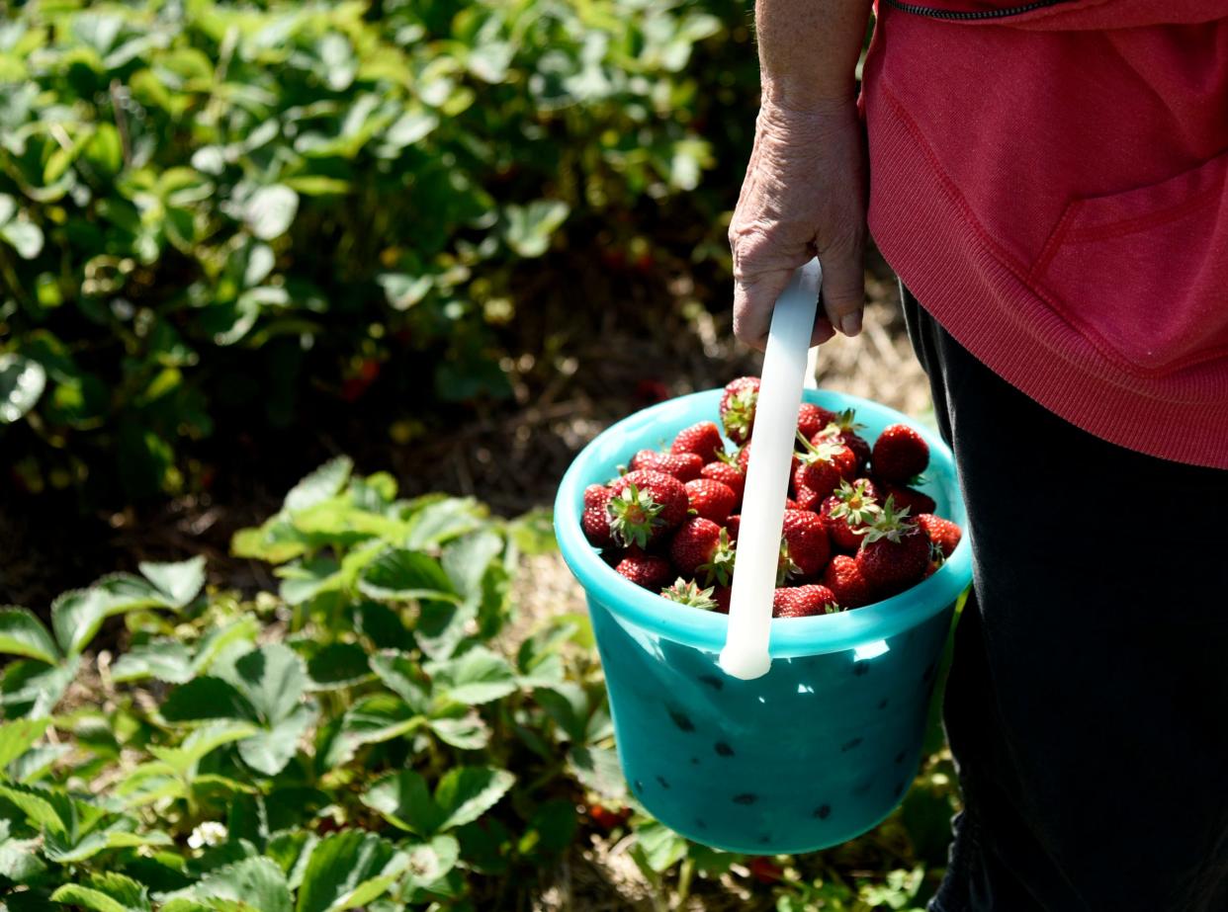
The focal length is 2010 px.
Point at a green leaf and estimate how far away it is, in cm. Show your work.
Pixel: (405, 577)
Opposite edges: (363, 573), (451, 582)
Span in pixels = sqrt((451 - 363)^2 + (582 - 573)^2) = 88 px
Actual span ≈ 5.5 cm
Distance = focal length * actual span / span in pixels = 2010 * 5.5 / 88 = 125.6 cm
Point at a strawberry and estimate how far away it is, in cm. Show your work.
Pixel: (893, 551)
Opposite edges: (887, 596), (894, 500)
Span in pixels = sqrt((894 - 887)^2 + (596 - 500)^2) = 96 px
Actual span ≈ 4.8 cm
Distance = focal length * actual span / span in pixels = 2010 * 4.8 / 96 = 100.5 cm
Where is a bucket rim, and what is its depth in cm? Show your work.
Pixel: (716, 623)
Opposite edges: (554, 517), (970, 579)
Span in pixels = sqrt((970 - 554)^2 + (579 - 517)^2) = 421 px
Actual span ≈ 20.5 cm
Distance = focal length * actual span / span in pixels = 2010 * 20.5 / 421 = 97.9 cm
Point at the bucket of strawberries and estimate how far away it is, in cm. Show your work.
Pixel: (821, 613)
Opposite edges: (744, 376), (791, 849)
Span in pixels = sqrt((791 - 744)^2 + (849 - 376)^2) = 475 px
Actual span ≈ 24.4 cm
Distance = focal length * actual span / span in pixels = 2010 * 24.4 / 475 = 103.3 cm
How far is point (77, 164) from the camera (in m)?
1.517
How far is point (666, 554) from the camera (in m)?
1.047
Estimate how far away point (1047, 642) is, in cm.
91.8
